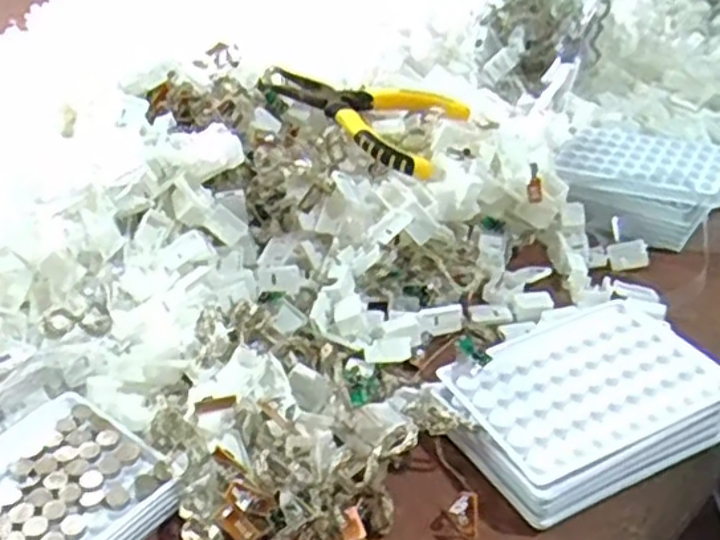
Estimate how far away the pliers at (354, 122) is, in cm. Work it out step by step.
Edge pixels: (259, 87), (430, 161)
Real size across the line of sight ≈ 14.4 cm
Apparent size = √((430 − 259)² + (161 − 87)²) = 186 px
Focal length ≈ 800 px
Depth = focal length × real size / apparent size = 800 × 14.4 / 186 = 61.9 cm
